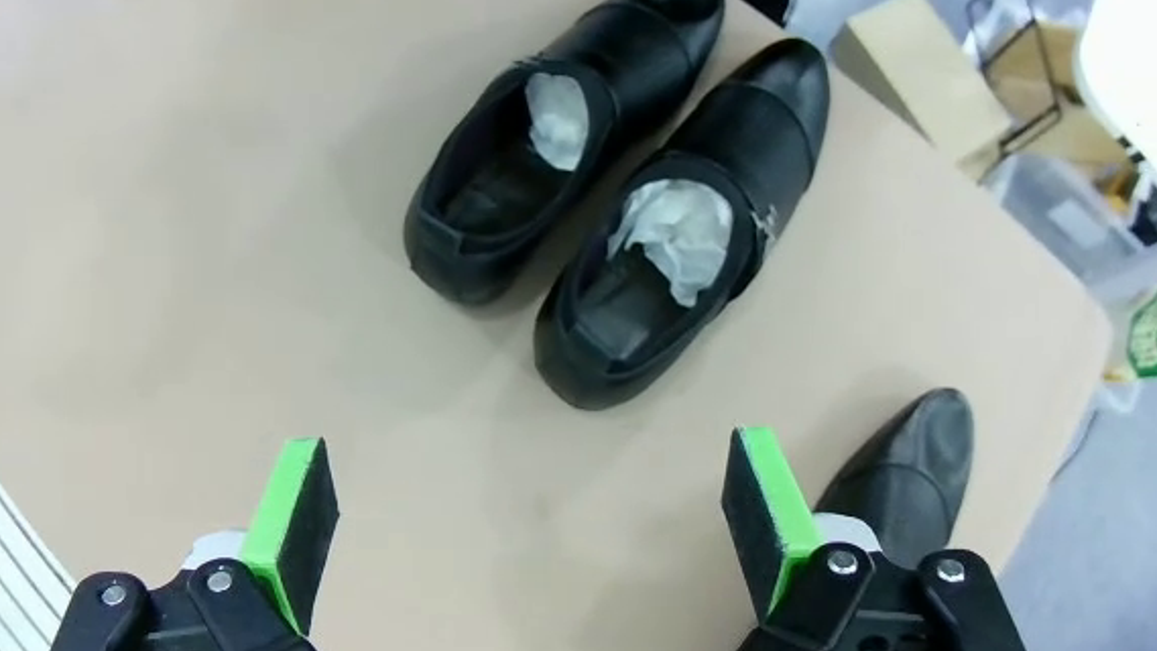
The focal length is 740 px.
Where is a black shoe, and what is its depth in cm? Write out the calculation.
Position in the image: (489, 198)
Opposite edges: (508, 71), (606, 166)
Span in the image = sqrt((606 - 508)^2 + (166 - 71)^2) = 136 px
Real span: about 7.3 cm
Depth = focal length * real span / span in the image = 740 * 7.3 / 136 = 39.7 cm
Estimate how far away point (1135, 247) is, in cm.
115.7
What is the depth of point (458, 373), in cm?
42.2
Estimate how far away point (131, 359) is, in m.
0.42
